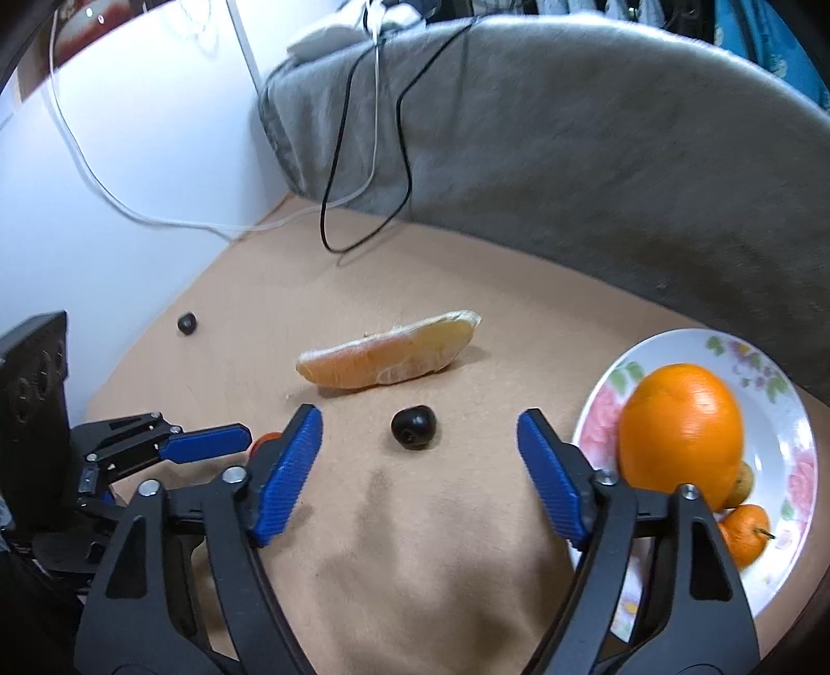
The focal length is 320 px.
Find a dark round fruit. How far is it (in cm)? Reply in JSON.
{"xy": [413, 426], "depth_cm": 15.8}
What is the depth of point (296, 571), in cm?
12.6
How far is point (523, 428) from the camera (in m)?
0.103
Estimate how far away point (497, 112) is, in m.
0.173
